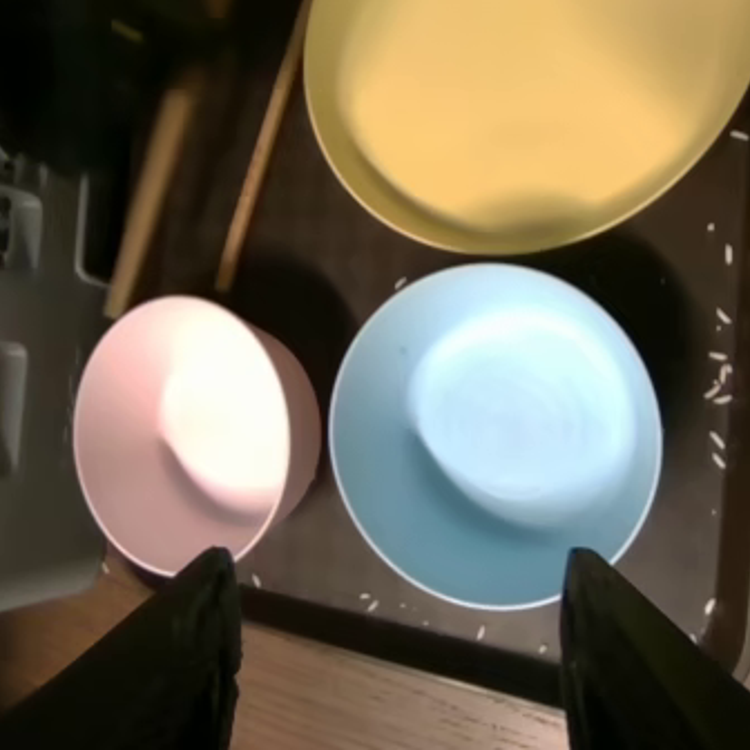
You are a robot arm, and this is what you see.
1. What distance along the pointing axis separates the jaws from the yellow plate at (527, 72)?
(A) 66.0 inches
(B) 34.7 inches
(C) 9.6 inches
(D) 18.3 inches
C
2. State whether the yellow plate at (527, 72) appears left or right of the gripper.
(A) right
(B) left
A
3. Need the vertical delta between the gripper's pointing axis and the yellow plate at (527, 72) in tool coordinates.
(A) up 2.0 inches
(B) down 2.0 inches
A
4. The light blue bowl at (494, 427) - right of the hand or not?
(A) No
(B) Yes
B
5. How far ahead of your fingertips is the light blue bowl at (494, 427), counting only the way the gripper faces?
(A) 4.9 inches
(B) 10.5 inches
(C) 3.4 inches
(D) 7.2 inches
D
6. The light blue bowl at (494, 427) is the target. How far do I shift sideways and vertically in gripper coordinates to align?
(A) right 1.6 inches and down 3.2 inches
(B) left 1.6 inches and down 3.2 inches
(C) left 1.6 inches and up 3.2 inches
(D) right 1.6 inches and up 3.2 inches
A
